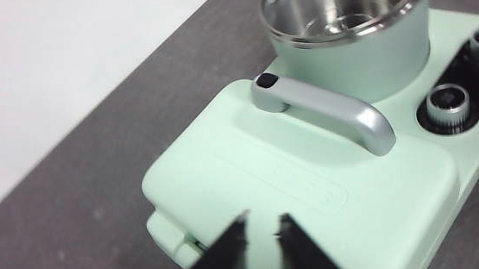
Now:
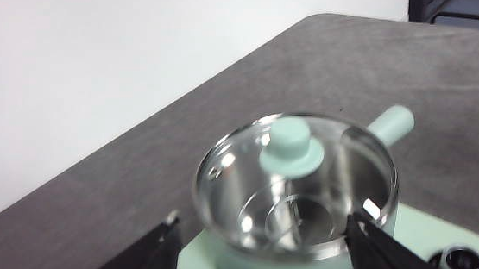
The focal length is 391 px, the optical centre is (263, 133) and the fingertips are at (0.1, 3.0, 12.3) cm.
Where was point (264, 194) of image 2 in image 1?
[320, 20]
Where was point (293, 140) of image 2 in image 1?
out of view
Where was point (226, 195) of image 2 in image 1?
[289, 20]
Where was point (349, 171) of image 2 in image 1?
out of view
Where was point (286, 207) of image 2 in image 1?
[338, 25]
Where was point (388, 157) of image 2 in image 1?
out of view
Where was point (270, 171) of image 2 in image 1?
out of view
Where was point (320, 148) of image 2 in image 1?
out of view
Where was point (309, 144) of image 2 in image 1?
out of view
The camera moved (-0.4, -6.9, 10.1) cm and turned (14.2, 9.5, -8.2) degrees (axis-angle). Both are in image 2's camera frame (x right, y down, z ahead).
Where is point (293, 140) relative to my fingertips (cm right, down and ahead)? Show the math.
Match in image 1: out of view, so can't triangulate
Depth ≈ 28.1 cm
Right of the camera = (x − centre x) × depth / focal length = (293 − 263) × 28.1 / 391 = 2.2 cm
Down from the camera = (y − centre y) × depth / focal length = (140 − 133) × 28.1 / 391 = 0.5 cm
From the fingertips = (right, down, depth) − fingertips = (2.2, 0.5, 28.1) − (0.1, 3.0, 12.3) = (2.1, -2.5, 15.8) cm
If I closed now, would that point be between the fingertips? no
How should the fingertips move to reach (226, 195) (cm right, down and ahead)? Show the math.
Match in image 1: (289, 20)
Lens distortion: small
With the camera's turn undone = (289, 20) rotated by (-14.2, -9.5, 8.2) degrees = (233, 120)
Disparity in y = 120 − 195 = -75 px
Pixels from centre = 120 − 133 = -13 px
Depth = (focal length × move down − pixels from centre × move ahead) / disparity = (391 × (-6.9) − (-13) × 10.1) / (-75) = (-2697.9 − (-131.3)) / (-75) = -2566.6 / (-75) = 34.2 cm
Right of the camera = (x − centre x) × depth / focal length = (226 − 263) × 34.2 / 391 = -3.2 cm
Down from the camera = (y − centre y) × depth / focal length = (195 − 133) × 34.2 / 391 = 5.4 cm
From the fingertips = (right, down, depth) − fingertips = (-3.2, 5.4, 34.2) − (0.1, 3.0, 12.3) = (-3.3, 2.4, 21.9) cm
If I closed now, would that point be between the fingertips? no
